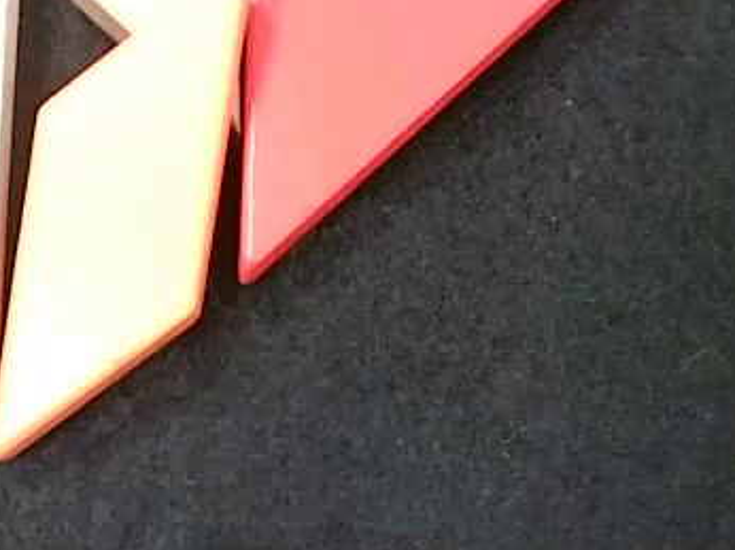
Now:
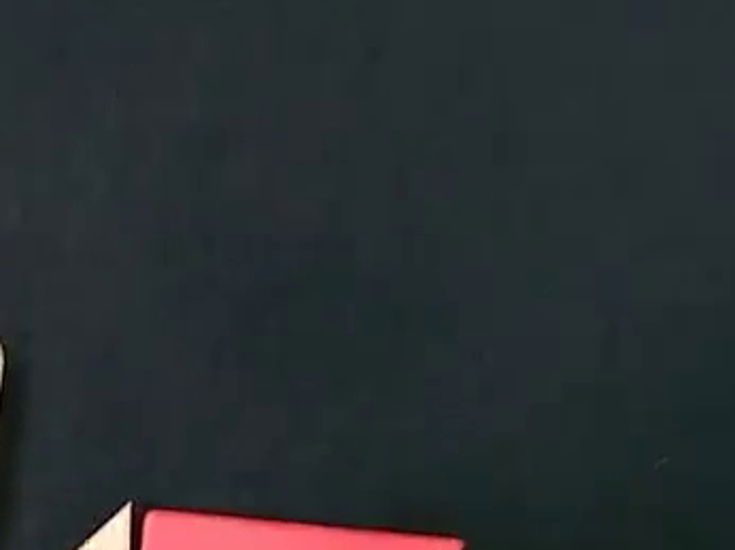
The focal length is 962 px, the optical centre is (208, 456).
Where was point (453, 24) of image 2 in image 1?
out of view
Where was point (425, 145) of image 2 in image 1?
out of view
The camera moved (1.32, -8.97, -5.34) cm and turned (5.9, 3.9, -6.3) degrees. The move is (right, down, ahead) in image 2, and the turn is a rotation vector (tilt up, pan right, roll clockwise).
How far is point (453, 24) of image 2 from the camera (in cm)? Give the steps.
Match in image 1: out of view, so can't triangulate
Depth ≈ 23.8 cm
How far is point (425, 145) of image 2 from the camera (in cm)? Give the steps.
Match in image 1: out of view, so can't triangulate
Depth ≈ 23.1 cm
